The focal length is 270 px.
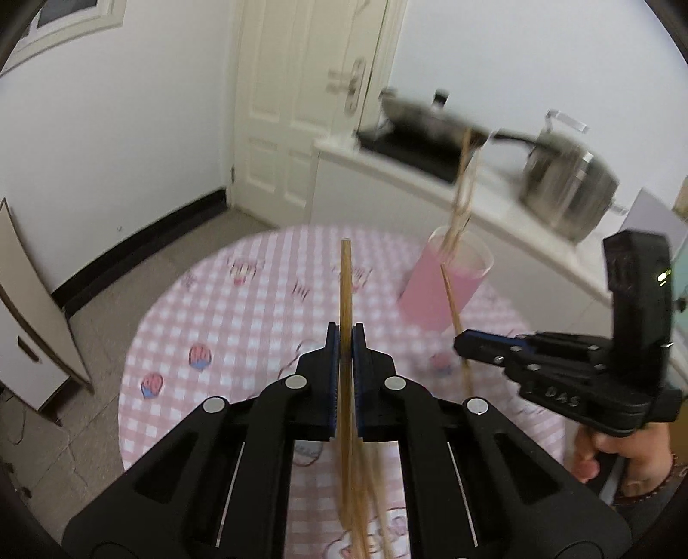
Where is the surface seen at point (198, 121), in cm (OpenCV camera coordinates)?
(-85.2, -82.2, 119.4)

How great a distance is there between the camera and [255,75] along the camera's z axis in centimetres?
107.2

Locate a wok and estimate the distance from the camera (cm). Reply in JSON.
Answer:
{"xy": [426, 116], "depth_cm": 52.6}

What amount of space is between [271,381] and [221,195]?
1.706m

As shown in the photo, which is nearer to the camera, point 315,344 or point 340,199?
point 315,344

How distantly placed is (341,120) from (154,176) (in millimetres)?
1049

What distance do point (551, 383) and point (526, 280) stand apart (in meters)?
0.495

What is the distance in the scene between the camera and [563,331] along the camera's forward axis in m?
0.477

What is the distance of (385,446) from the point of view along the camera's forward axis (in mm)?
208

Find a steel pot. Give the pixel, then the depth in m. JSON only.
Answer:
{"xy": [568, 185], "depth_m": 0.456}

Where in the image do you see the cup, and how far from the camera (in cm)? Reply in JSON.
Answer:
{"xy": [440, 290], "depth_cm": 27.7}

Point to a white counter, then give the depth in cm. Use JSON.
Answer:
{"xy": [428, 180], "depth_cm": 54.1}

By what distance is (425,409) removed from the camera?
0.065 metres

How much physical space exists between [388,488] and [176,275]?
135.6cm

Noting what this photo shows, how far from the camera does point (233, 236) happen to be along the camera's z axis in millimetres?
1465

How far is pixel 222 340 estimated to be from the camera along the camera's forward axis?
10.24 inches

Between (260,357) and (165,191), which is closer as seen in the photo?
(260,357)

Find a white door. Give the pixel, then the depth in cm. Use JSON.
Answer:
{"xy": [301, 108], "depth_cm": 107.1}

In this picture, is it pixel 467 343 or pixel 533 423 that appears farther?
pixel 533 423

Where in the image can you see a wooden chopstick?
(345, 284)

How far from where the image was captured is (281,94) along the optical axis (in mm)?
1076

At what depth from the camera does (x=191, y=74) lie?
3.152ft

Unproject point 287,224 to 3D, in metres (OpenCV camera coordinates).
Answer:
(-0.342, -0.239, 1.519)
